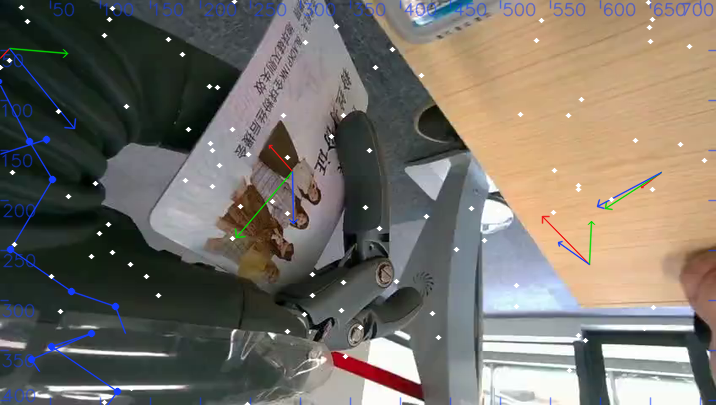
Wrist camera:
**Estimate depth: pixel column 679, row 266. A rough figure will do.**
Roughly 335 millimetres

